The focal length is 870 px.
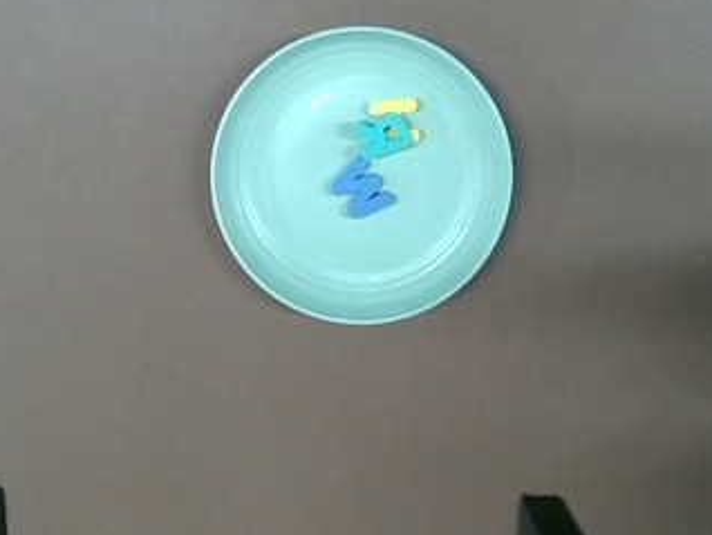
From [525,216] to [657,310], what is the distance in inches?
4.55

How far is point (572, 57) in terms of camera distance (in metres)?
0.58

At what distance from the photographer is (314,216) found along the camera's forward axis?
1.965 ft

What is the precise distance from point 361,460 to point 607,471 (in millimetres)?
180

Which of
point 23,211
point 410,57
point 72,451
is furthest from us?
point 72,451

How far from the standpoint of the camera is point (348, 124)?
58.3cm

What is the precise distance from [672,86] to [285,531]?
42.5cm

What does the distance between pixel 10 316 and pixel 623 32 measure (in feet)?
1.56

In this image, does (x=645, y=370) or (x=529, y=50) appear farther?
(x=645, y=370)

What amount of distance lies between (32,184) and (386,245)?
0.831 ft

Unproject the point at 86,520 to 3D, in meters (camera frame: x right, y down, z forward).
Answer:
(-0.207, 0.193, 0.669)

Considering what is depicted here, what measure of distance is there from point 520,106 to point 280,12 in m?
0.17

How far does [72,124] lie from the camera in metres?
0.59

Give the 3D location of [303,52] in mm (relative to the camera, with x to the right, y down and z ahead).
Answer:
(-35, -142, 563)

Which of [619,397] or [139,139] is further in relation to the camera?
[619,397]

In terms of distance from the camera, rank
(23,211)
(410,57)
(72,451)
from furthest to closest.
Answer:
(72,451) → (23,211) → (410,57)

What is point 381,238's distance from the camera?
0.60m

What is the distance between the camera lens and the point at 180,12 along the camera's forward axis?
0.57 m

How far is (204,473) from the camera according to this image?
657mm

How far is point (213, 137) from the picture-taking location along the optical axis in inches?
23.33

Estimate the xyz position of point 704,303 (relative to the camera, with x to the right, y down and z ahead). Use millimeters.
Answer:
(242, 24, 617)

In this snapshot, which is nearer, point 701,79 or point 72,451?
point 701,79

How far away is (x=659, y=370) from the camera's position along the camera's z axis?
24.81 inches
